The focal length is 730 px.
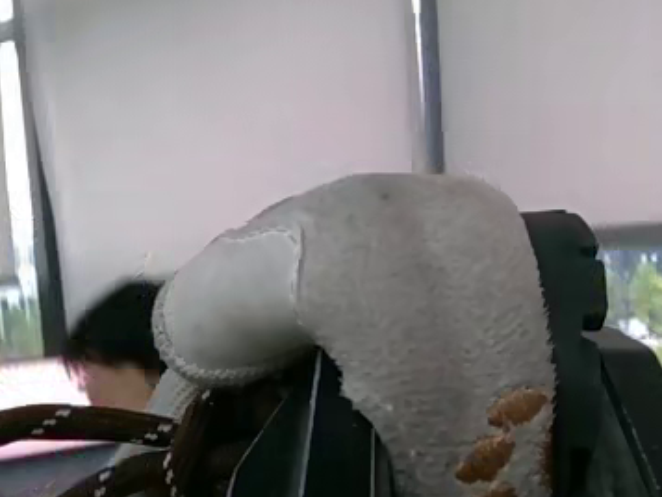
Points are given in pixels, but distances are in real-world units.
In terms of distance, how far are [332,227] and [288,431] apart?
21 millimetres

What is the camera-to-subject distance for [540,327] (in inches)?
2.71

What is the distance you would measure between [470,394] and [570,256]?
0.02 metres

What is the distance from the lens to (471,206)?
77mm

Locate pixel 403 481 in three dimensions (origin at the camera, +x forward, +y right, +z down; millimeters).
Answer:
(66, 7, 22)

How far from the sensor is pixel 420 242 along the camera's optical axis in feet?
0.23

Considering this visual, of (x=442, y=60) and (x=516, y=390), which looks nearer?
(x=516, y=390)

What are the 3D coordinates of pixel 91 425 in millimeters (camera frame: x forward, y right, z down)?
(94, -30, 23)

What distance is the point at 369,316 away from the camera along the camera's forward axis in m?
0.07

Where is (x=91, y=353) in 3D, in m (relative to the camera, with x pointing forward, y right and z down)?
(1.010, -0.320, 0.143)

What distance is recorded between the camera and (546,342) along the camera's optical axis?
69mm

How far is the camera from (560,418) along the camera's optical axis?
2.65 inches

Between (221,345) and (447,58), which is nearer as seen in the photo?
(221,345)

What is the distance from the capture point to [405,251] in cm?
7.1

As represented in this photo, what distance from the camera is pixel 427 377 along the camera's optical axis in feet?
0.22

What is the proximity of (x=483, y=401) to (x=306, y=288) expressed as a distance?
0.067 feet

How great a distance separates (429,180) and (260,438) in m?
0.03

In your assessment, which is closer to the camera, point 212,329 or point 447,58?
point 212,329

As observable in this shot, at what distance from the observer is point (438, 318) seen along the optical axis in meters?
0.07
